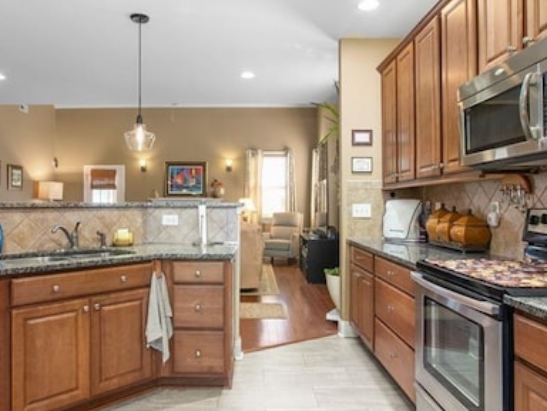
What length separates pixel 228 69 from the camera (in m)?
5.31

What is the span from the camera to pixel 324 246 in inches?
251

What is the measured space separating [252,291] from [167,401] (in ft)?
10.5

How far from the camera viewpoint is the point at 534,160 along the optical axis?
6.22 feet

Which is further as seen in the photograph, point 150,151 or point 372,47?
point 150,151

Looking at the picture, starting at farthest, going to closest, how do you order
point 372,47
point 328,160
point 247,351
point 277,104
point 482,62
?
point 277,104 > point 328,160 > point 372,47 > point 247,351 > point 482,62

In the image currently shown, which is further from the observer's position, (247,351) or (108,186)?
(108,186)

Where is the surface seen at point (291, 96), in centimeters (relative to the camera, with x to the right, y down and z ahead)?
(25, -176, 685)

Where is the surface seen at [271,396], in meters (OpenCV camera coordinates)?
(-0.03, 1.19, 2.61)

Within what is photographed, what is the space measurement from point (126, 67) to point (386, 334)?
4.35 meters

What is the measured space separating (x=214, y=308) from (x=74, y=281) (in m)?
0.87

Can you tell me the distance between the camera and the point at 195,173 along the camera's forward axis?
8.60m

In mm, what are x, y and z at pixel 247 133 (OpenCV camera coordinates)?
(-590, -1495, 8705)

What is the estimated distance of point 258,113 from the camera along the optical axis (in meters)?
8.72

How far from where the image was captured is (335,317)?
425 cm

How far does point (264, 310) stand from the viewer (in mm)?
4652

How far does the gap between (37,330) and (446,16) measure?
2.88m

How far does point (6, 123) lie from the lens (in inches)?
290

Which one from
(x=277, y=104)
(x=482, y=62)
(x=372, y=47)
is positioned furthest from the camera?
(x=277, y=104)

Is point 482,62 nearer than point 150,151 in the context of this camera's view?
Yes

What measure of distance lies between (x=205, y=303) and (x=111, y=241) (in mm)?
872

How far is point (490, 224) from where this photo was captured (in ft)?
8.74

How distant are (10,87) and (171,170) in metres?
3.41
